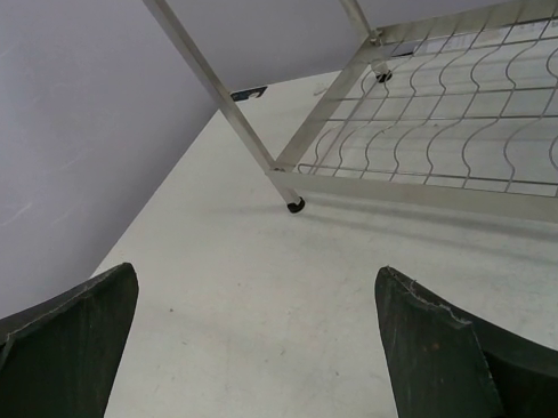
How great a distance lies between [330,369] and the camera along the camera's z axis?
1.321 ft

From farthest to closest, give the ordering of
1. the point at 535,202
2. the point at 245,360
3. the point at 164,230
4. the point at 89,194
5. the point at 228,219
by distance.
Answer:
the point at 89,194 > the point at 164,230 > the point at 228,219 > the point at 245,360 > the point at 535,202

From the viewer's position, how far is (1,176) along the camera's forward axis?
27.32 inches

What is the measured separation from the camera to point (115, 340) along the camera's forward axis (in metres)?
0.130

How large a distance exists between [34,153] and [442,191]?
64.3 cm

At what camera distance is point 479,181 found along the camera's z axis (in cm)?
46.0

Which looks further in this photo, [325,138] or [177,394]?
[325,138]

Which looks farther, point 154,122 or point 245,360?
point 154,122

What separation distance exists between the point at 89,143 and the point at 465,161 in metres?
0.627

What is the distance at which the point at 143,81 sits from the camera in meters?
0.874

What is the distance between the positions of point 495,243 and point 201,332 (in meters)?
0.332

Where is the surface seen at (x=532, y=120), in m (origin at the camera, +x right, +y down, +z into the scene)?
(0.270, -0.094, 0.480)

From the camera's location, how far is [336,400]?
38.0 centimetres

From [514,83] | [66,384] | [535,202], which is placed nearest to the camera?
[66,384]

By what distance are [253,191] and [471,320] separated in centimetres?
57.8

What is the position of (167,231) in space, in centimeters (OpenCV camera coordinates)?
(-18.1, 3.6, 72.2)

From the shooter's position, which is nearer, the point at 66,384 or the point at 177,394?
the point at 66,384

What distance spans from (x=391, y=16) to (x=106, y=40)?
0.500 metres

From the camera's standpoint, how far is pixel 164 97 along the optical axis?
0.910 meters

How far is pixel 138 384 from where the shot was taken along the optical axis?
518 mm

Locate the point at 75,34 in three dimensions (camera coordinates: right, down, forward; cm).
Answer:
(-35.1, -30.0, 77.4)

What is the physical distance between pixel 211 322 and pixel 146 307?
0.135 meters

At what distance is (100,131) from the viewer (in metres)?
0.812
